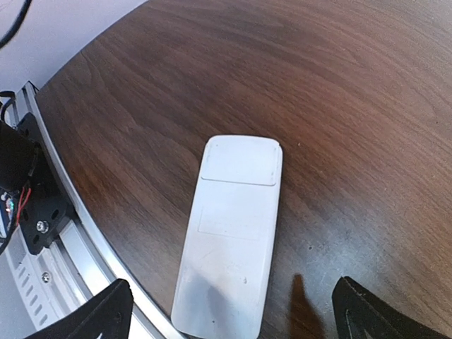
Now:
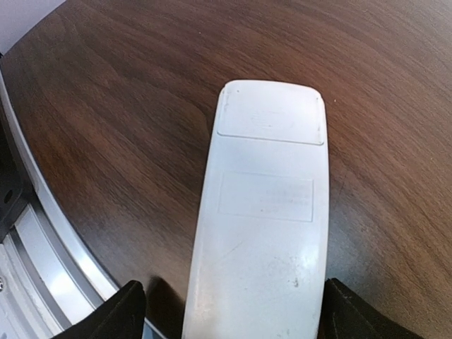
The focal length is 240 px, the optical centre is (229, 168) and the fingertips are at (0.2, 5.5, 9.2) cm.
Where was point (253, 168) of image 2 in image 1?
[223, 202]
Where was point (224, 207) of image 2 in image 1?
[202, 228]
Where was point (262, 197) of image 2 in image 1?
[227, 222]
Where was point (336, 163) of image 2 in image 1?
[292, 196]
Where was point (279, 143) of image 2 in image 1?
[242, 184]
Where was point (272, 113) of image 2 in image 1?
[240, 162]
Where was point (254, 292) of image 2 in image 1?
[217, 284]
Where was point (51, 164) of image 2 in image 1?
[88, 192]
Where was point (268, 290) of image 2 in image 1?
[227, 284]
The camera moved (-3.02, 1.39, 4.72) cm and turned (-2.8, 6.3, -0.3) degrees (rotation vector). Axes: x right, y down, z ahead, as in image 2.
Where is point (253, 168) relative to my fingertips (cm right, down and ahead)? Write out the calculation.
Match in image 1: (223, 202)
Lens distortion: small
With the camera's turn undone = (223, 202) rotated by (2.8, -6.3, 0.3) degrees = (196, 190)
Parallax in x = 196 - 253 = -57 px
Pixels from centre = 196 - 229 = -33 px
Depth = (focal length · move right - pixels from centre · move ahead) / parallax = (240 · (-3.02) - (-33) · 4.72) / (-57) = (-724.8 - (-155.76)) / (-57) = -569.04 / (-57) = 10.0 cm
Right of the camera = (x - centre x) · depth / focal length = (253 - 229) · 10.0 / 240 = 1.0 cm
Down from the camera = (y - centre y) · depth / focal length = (168 - 168) · 10.0 / 240 = 0.0 cm
Offset = (right, down, depth) - fingertips = (1.0, 0.0, 10.0) - (0.2, 5.5, 9.2) = (0.8, -5.5, 0.8) cm
If I closed now, would that point be between the fingertips? no
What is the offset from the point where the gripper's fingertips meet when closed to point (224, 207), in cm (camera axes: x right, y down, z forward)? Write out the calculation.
Match in image 1: (202, 228)
Lens distortion: small
With the camera's turn undone = (202, 228) rotated by (2.8, -6.3, 0.3) degrees = (175, 216)
Parallax in x = 175 - 224 = -49 px
Pixels from centre = 175 - 229 = -54 px
Depth = (focal length · move right - pixels from centre · move ahead) / parallax = (240 · (-3.02) - (-54) · 4.72) / (-49) = (-724.8 - (-254.88)) / (-49) = -469.92 / (-49) = 9.6 cm
Right of the camera = (x - centre x) · depth / focal length = (224 - 229) · 9.6 / 240 = -0.2 cm
Down from the camera = (y - centre y) · depth / focal length = (207 - 168) · 9.6 / 240 = 1.6 cm
Offset = (right, down, depth) - fingertips = (-0.2, 1.6, 9.6) - (0.2, 5.5, 9.2) = (-0.4, -3.9, 0.4) cm
If I closed now, would that point be between the fingertips? no
